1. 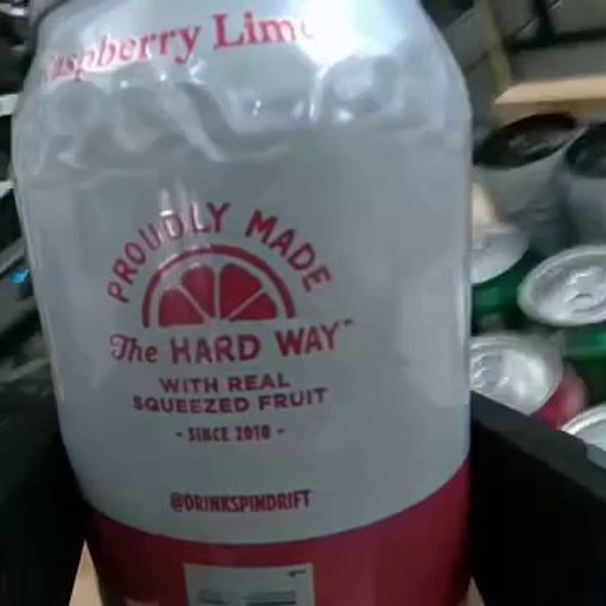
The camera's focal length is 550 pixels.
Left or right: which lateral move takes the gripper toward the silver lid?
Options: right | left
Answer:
right
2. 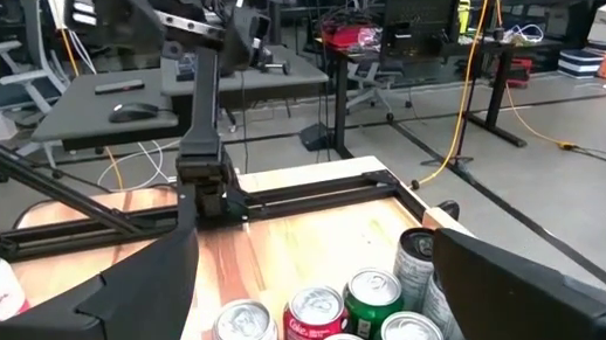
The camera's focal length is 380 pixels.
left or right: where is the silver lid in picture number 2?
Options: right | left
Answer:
right
